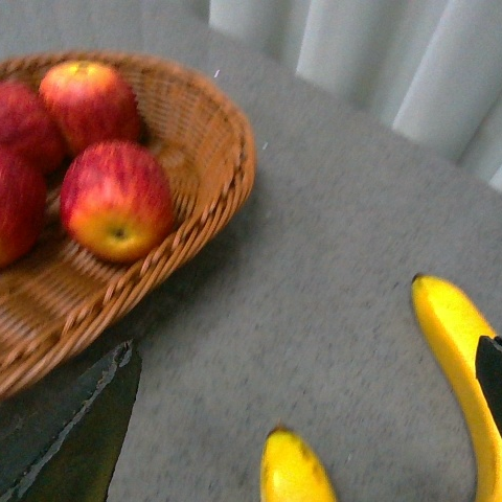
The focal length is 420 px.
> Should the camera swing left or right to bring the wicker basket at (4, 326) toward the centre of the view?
left
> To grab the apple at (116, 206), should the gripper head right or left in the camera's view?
left
